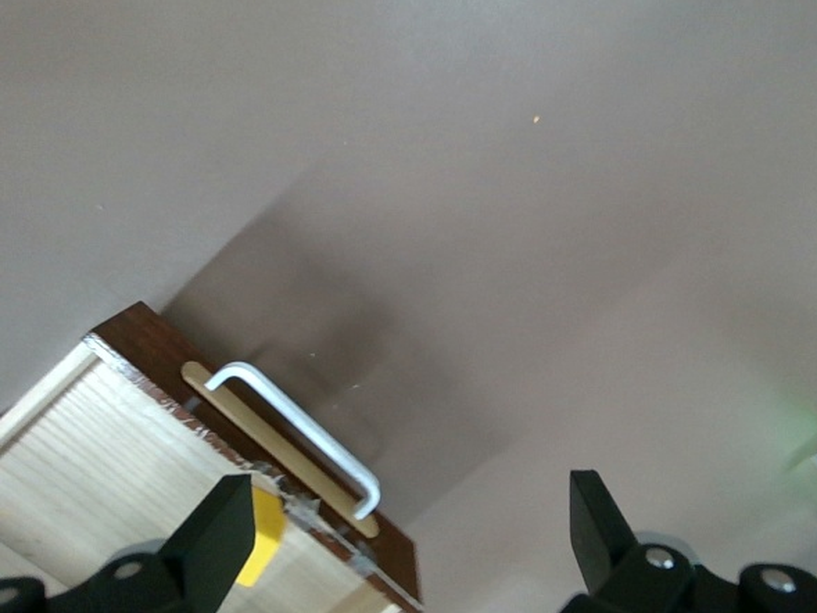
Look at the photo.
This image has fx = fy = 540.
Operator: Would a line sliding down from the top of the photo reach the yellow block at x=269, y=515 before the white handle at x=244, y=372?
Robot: no
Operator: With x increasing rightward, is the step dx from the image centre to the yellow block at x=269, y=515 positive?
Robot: no
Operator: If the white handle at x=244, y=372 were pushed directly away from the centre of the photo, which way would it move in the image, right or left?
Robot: left
